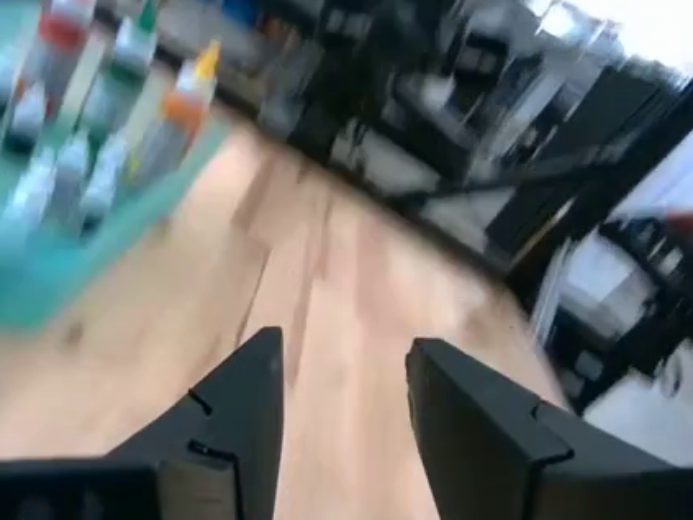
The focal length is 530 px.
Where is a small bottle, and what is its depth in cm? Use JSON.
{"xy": [115, 91], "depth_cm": 38.8}
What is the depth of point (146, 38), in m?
0.382
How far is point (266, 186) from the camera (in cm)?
58.4
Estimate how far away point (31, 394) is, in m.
0.231
